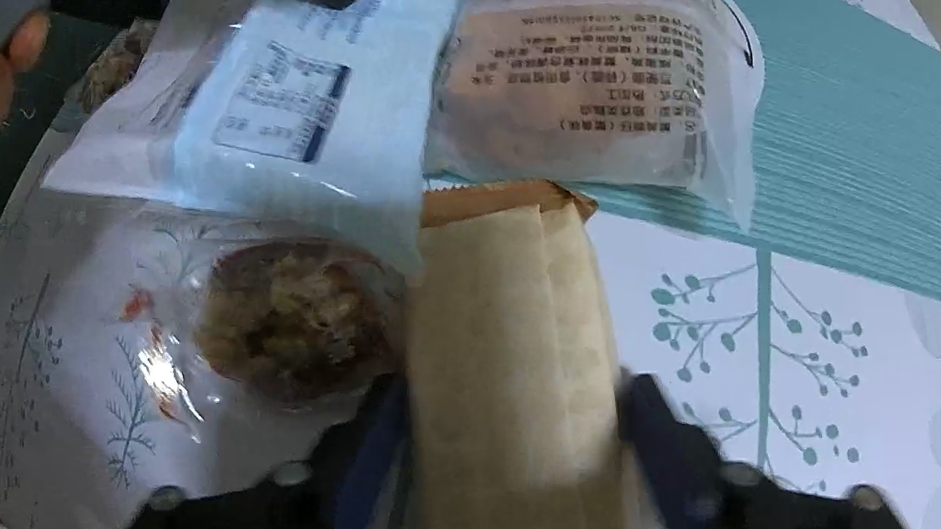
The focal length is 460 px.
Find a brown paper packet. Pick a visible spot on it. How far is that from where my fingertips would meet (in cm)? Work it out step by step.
Where the fingertips would meet: pixel (518, 390), depth: about 12.9 cm
Brown paper packet: pixel (514, 385), depth: about 10.7 cm
Ahead = object depth - fingertip depth = 10.7 - 12.9 = -2.2 cm
Right of the fingertips: about -0.1 cm
Down from the fingertips: about -0.7 cm
Straight-line distance = sqrt(ahead^2 + right^2 + down^2) = sqrt((-2.2)^2 + (-0.1)^2 + (-0.7)^2) = 2.3 cm
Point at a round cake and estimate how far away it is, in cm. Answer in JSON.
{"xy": [589, 84], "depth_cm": 11.9}
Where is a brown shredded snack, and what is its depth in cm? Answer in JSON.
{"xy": [296, 325], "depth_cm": 10.3}
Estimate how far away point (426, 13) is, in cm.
13.9
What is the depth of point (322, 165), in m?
0.10
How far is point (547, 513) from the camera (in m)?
0.09
